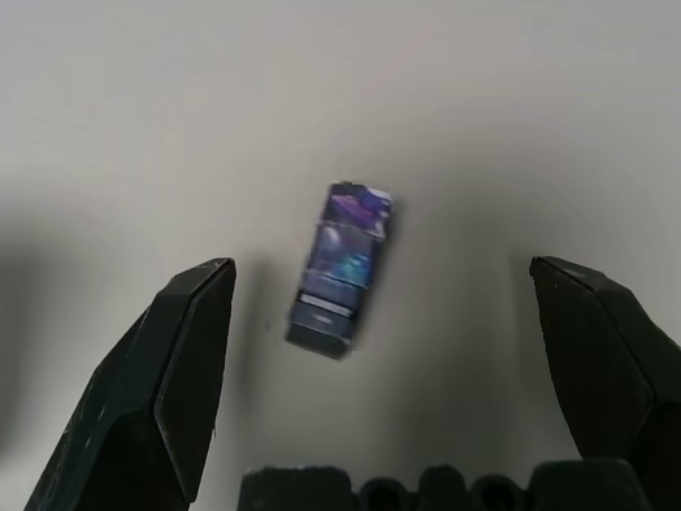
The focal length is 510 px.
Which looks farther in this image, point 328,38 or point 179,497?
point 328,38

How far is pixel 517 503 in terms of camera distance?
61 millimetres

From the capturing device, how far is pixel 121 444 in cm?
7.5

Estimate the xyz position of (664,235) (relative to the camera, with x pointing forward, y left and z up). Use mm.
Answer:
(145, -93, 6)

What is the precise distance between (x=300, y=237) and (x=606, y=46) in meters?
0.12

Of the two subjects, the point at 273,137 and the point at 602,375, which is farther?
the point at 273,137

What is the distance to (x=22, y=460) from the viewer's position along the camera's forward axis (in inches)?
5.18

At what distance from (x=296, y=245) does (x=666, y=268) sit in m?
0.10

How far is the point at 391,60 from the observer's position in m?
0.16

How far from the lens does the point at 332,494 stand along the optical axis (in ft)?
0.20

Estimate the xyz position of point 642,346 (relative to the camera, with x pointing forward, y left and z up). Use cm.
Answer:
(8.4, -5.0, -1.5)

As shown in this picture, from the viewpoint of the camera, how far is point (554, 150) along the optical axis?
0.497 ft

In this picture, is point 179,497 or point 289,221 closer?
point 179,497

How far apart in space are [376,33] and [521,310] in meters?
0.10

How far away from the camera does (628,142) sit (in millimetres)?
152

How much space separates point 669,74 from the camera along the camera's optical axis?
0.16 meters

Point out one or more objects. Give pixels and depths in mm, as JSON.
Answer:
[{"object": "small dark purple-grey cylinder", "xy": [341, 272], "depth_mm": 134}]

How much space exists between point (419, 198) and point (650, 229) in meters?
0.07
